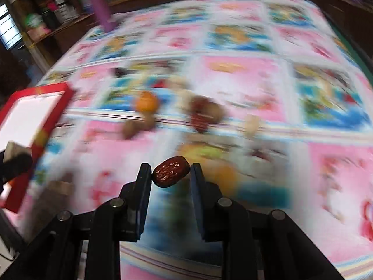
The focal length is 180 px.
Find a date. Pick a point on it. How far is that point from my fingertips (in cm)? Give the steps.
Where the fingertips would meet: pixel (172, 171), depth ≈ 12.9 cm
Date: pixel (171, 175), depth ≈ 11.7 cm
Forward = object depth - fingertip depth = 11.7 - 12.9 = -1.2 cm
Right of the fingertips ≈ 0.0 cm
Down from the fingertips ≈ -0.1 cm
Total distance = √(forward² + right² + down²) = √((-1.2)² + 0.0² + (-0.1)²) = 1.2 cm
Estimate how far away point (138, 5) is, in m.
1.170
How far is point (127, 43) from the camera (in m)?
0.408
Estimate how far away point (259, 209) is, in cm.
12.5
